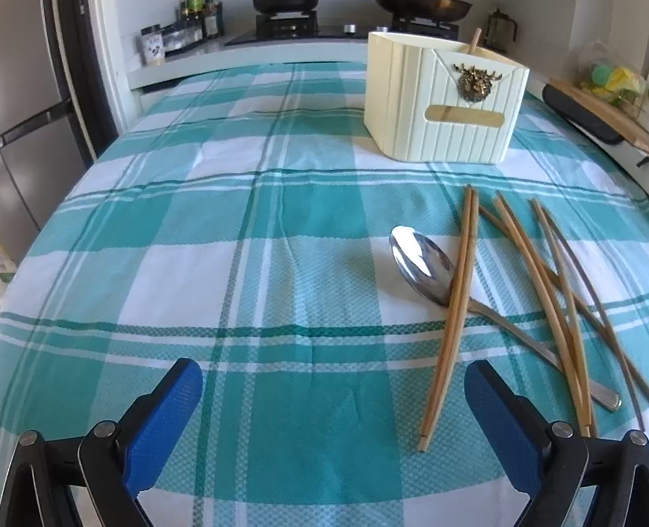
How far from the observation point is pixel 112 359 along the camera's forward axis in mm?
159

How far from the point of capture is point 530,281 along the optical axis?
0.655 ft

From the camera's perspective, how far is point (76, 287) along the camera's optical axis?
19.9cm

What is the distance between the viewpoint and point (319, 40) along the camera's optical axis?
2.086 ft

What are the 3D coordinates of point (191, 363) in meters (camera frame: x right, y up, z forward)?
(-0.048, -0.036, 0.103)

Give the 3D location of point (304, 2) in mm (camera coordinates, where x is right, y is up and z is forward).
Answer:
(-66, 776, 696)

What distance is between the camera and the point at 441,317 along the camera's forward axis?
0.595 feet

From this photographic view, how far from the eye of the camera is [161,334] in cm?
17.4

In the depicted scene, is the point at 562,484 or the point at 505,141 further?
the point at 505,141

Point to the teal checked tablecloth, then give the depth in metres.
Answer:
(242, 261), 0.215 metres

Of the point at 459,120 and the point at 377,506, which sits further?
the point at 459,120

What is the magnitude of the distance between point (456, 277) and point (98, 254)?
0.933ft

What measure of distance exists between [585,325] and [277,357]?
0.720ft

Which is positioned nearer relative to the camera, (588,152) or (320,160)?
(320,160)

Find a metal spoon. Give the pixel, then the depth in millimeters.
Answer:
(421, 264), 184 millimeters

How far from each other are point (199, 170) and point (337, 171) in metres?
0.14

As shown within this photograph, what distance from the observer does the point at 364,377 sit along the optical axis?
0.517ft

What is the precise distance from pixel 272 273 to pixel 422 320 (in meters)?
0.10

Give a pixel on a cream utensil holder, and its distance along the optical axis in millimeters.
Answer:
[441, 100], 259 millimeters

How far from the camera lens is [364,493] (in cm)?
11.5
